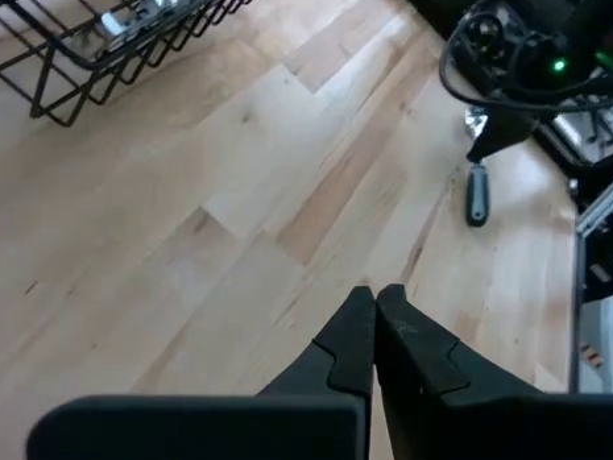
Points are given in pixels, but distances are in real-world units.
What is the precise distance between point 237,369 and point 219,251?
0.079 m

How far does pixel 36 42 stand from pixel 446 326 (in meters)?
0.378

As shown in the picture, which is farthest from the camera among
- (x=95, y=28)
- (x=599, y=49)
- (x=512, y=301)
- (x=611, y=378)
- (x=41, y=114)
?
(x=611, y=378)

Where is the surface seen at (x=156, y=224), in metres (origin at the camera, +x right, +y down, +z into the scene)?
(-0.095, -0.003, 0.279)

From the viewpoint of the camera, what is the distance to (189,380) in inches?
9.84

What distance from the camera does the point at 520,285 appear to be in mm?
470

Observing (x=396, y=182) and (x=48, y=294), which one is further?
(x=396, y=182)

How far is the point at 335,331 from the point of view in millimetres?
79

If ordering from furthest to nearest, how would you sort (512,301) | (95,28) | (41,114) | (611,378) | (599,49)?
1. (611,378)
2. (512,301)
3. (599,49)
4. (95,28)
5. (41,114)

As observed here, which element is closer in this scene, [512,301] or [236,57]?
[236,57]

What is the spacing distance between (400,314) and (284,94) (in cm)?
33.9

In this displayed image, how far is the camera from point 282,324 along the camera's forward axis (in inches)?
11.65

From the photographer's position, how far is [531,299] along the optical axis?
47.2 cm

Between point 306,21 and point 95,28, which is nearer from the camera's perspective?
point 95,28

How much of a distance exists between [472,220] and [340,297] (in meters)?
0.206

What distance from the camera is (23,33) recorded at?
28.5cm

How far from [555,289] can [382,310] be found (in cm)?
51.6

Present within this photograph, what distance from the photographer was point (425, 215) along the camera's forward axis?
1.408ft

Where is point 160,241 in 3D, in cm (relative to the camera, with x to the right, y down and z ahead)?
(-9.1, 0.8, 27.5)

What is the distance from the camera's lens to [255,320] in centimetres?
28.6

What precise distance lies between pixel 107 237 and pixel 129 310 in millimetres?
46

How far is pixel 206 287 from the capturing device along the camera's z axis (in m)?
0.279

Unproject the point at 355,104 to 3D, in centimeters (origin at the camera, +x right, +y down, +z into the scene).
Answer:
(5.1, -13.0, 44.4)
